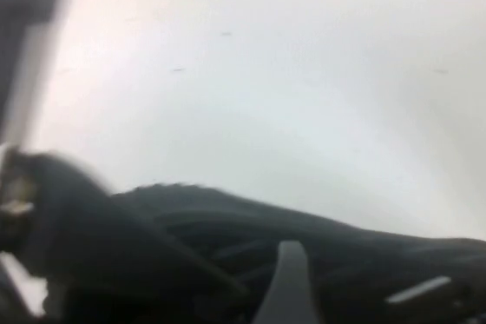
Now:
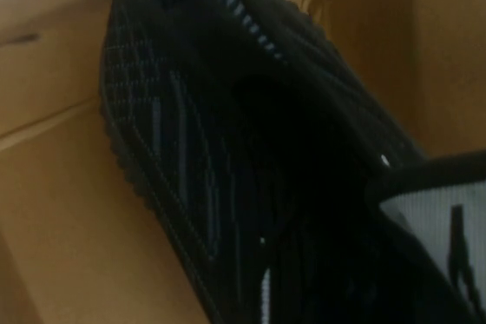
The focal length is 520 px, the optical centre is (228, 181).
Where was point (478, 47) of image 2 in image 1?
out of view
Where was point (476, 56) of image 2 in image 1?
out of view
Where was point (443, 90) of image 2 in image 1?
out of view
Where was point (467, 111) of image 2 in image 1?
out of view
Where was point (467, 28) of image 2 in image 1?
out of view
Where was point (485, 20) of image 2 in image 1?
out of view
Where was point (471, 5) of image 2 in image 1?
out of view
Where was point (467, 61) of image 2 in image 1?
out of view
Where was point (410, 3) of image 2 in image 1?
out of view
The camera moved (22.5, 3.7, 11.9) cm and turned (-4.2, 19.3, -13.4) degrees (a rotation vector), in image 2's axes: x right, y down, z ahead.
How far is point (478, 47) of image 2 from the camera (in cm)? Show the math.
Match in image 1: out of view, so can't triangulate
Estimated depth ≈ 20.3 cm
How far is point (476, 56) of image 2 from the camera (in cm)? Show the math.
Match in image 1: out of view, so can't triangulate
Estimated depth ≈ 20.6 cm
